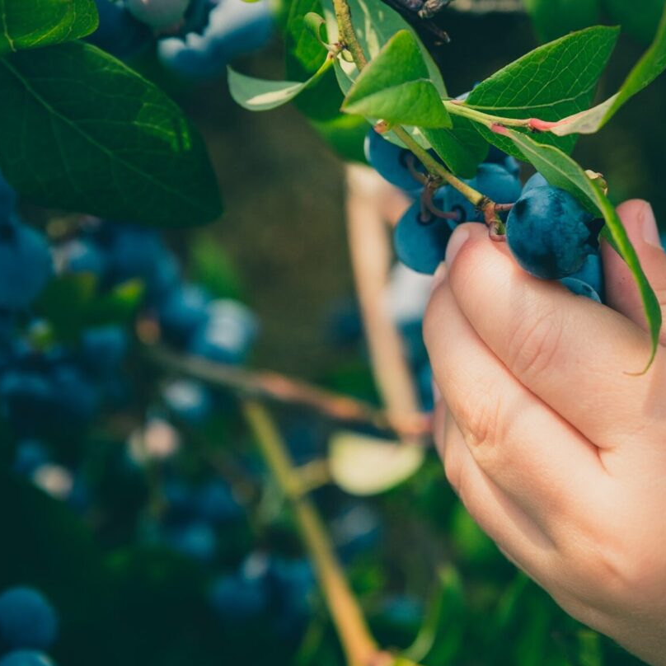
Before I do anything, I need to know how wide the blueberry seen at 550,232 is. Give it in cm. 1.3
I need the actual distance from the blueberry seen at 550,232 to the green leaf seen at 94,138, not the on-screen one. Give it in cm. 8.6
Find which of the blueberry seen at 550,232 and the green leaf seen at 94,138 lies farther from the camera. green leaf
